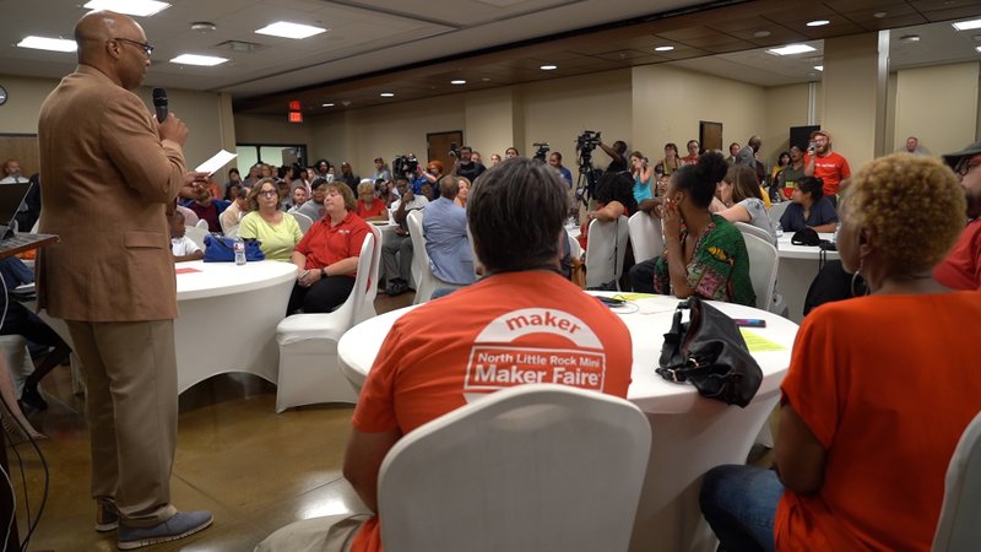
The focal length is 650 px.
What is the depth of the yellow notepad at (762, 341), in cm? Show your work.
Edge pixels: (740, 328), (783, 350)
Real span ~ 12.5 cm
Apparent span = sqrt((783 - 740)**2 + (350 - 328)**2) = 48 px
Depth = focal length * real span / apparent span = 650 * 12.5 / 48 = 169.3 cm
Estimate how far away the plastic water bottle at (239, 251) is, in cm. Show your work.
Edge pixels: (238, 237), (241, 265)
Real span ~ 15.1 cm
Apparent span = sqrt((241 - 238)**2 + (265 - 237)**2) = 28 px
Depth = focal length * real span / apparent span = 650 * 15.1 / 28 = 350.5 cm
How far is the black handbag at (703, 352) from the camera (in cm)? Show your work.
Edge pixels: (663, 335), (762, 382)
Real span ~ 22.9 cm
Apparent span = sqrt((762 - 663)**2 + (382 - 335)**2) = 110 px
Depth = focal length * real span / apparent span = 650 * 22.9 / 110 = 135.3 cm
